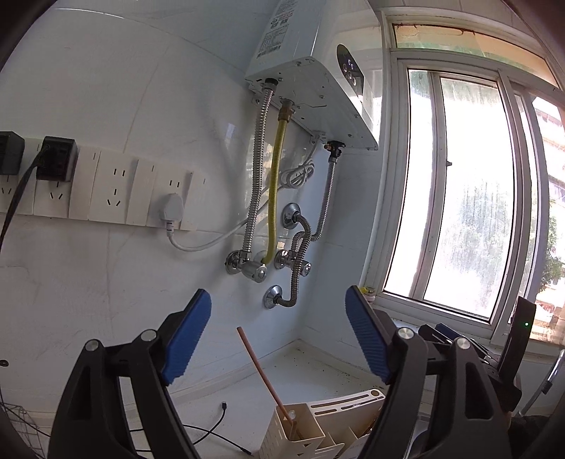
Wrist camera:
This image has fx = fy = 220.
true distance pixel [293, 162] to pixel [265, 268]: 25.3 cm
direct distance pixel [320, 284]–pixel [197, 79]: 64.4 cm
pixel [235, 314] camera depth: 44.3 cm
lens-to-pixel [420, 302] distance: 56.6 cm
